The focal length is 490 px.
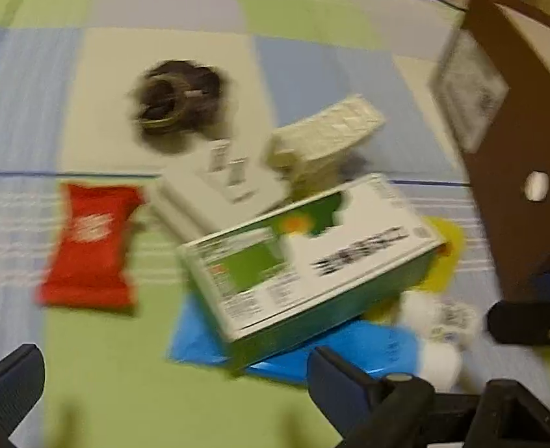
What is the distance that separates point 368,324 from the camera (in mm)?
237

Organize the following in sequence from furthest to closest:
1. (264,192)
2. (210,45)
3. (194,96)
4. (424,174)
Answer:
(210,45), (424,174), (194,96), (264,192)

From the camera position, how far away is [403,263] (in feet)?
0.732

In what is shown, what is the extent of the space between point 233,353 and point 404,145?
245 millimetres

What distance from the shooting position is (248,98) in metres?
0.359

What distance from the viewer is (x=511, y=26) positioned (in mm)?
318

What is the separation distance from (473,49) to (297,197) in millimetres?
218

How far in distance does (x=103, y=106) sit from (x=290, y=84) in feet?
0.503

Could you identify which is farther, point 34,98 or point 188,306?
point 34,98

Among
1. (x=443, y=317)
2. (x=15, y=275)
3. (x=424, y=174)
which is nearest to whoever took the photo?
(x=15, y=275)

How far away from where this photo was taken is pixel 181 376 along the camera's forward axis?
0.701ft

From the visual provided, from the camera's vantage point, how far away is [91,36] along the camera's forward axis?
0.362m

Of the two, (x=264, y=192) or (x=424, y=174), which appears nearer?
(x=264, y=192)

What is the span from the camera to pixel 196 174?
0.851 ft

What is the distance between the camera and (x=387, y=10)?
552mm

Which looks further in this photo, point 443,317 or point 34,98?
point 34,98

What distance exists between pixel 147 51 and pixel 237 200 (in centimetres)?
18.8

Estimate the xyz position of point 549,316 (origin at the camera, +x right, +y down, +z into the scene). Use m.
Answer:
(0.122, 0.038, 0.186)

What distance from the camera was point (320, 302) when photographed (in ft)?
0.676

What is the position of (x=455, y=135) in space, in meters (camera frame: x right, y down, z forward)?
(0.159, -0.075, 0.398)

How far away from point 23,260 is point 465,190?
318mm

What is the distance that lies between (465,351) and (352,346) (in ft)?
0.289

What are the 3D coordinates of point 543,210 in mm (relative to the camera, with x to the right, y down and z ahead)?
(171, -9, 274)
